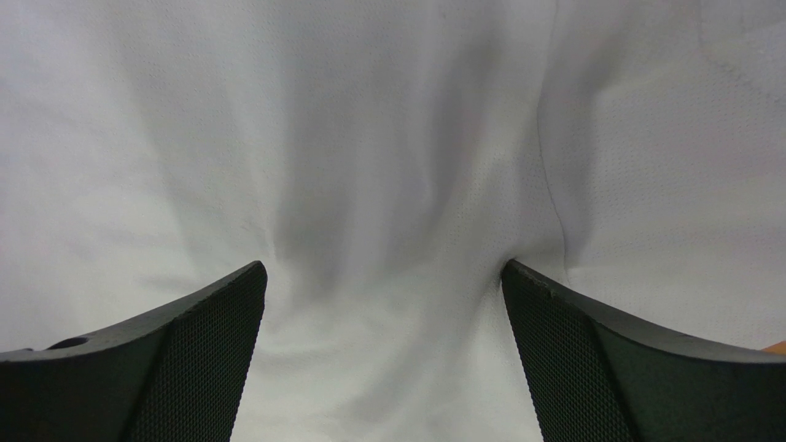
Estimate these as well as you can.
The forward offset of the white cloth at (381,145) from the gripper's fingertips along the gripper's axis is 0.023m.
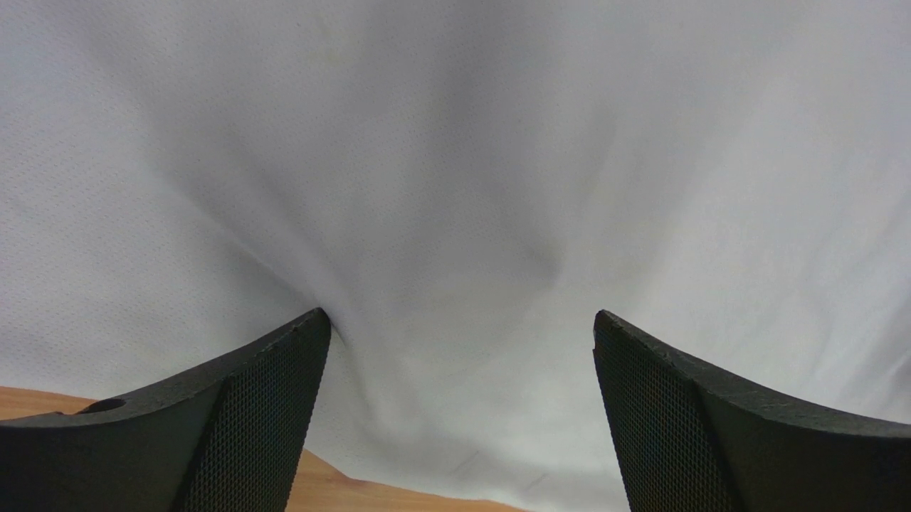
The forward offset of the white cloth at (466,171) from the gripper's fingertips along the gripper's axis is 0.032m.
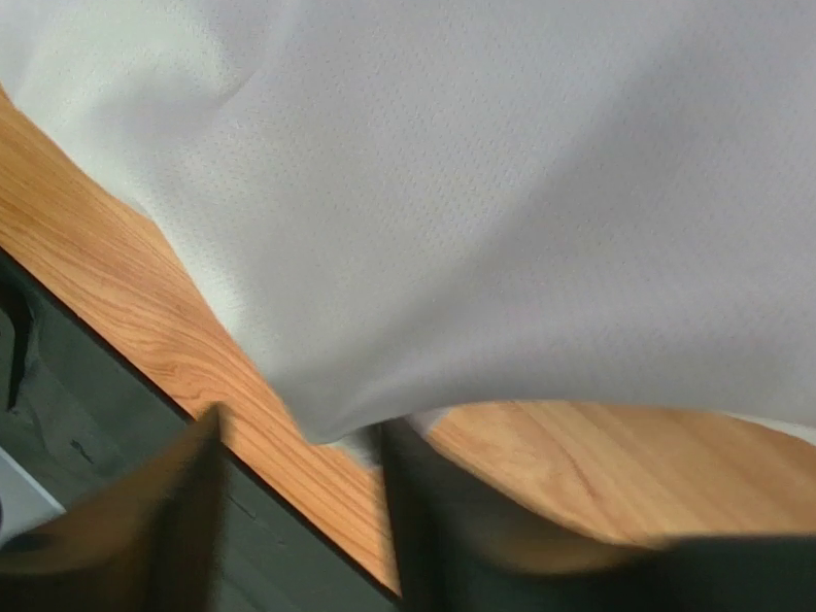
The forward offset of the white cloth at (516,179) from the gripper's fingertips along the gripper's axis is 0.017m.
